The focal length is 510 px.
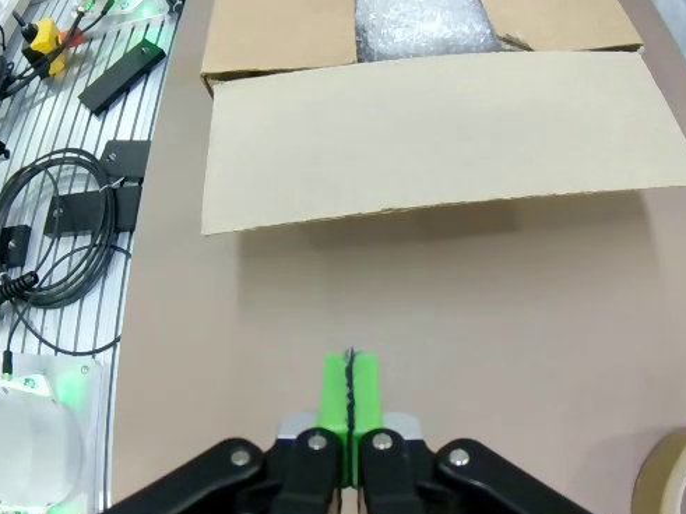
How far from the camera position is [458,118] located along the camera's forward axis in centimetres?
30.9

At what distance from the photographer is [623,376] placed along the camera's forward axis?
0.316 metres

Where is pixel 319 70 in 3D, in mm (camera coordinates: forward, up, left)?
(334, 128, 15)

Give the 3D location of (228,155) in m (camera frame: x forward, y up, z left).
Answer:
(0.314, 0.065, 0.073)

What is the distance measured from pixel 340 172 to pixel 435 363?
14.8cm

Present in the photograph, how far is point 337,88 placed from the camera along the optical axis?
0.327 m

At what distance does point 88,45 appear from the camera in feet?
2.469

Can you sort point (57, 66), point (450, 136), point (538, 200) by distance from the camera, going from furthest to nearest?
point (57, 66) → point (538, 200) → point (450, 136)

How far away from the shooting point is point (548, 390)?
0.324 meters

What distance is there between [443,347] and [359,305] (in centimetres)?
6.8

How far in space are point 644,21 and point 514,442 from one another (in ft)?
1.420

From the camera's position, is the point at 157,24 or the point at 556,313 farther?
the point at 157,24

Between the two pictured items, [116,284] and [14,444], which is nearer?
[14,444]

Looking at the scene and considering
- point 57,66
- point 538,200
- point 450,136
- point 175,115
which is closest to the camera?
point 450,136

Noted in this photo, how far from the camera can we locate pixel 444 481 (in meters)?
0.096

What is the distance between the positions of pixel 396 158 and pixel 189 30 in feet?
1.184

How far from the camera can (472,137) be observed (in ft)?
0.990

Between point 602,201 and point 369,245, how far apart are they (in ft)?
0.624

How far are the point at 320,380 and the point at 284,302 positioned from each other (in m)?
0.066

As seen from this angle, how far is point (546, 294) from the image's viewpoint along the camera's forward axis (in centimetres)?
34.9

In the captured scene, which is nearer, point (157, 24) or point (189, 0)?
point (189, 0)

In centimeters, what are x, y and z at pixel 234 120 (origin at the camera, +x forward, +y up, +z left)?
(32.4, 9.1, 7.2)

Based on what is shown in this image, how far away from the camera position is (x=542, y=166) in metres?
0.288
